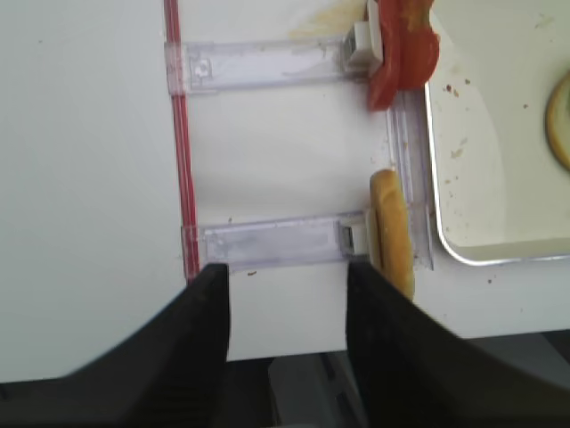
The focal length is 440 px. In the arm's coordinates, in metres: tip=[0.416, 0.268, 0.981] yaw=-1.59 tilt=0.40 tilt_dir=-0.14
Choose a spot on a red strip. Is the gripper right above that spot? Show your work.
Red strip: at (191, 223)
Spot straight below the gripper: (270, 237)
Gap right in the image ≈ -0.060 m
Gap up in the image ≈ 0.011 m
Image right, in the arm's axes = (cos(yaw), sin(yaw)) = (cos(-1.59), sin(-1.59)) = (-0.019, -1.000)
Image up, in the arm's axes = (-sin(yaw), cos(yaw)) = (1.000, -0.019)
Move = gap right × image right + gap up × image up = -0.060 × (-0.019, -1.000) + 0.011 × (1.000, -0.019) = (0.012, 0.060) m
Target = tip + move = (0.416, 0.268) + (0.012, 0.060) = (0.428, 0.328) m
Distance to move = √(0.012² + 0.060²) = 0.061 m
Lined up (within 0.02 m)? 0.061 ≥ 0.02, so no
